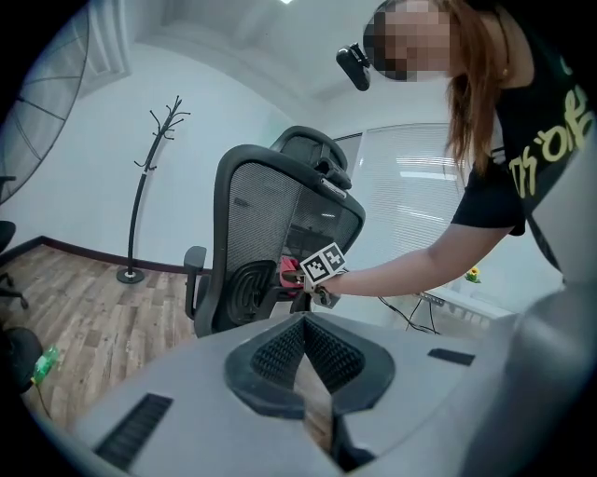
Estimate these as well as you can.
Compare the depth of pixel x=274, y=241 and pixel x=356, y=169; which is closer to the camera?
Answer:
The nearer one is pixel x=274, y=241.
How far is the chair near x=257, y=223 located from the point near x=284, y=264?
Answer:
Close to 15.6 centimetres.
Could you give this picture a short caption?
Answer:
A person with long hair reaches toward a black mesh office chair in a bright room, seen past a robotic gripper.
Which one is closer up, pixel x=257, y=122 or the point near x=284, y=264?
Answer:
Going with the point near x=284, y=264.
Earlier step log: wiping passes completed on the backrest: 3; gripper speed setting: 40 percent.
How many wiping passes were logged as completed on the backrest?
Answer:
The log recorded 3 wiping passes on the backrest.
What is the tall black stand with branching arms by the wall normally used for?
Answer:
Hanging coats and hats
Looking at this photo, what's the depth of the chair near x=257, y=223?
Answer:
Roughly 35.3 centimetres from the viewpoint.
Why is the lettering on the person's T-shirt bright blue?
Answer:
It isn't blue; the lettering is yellow.
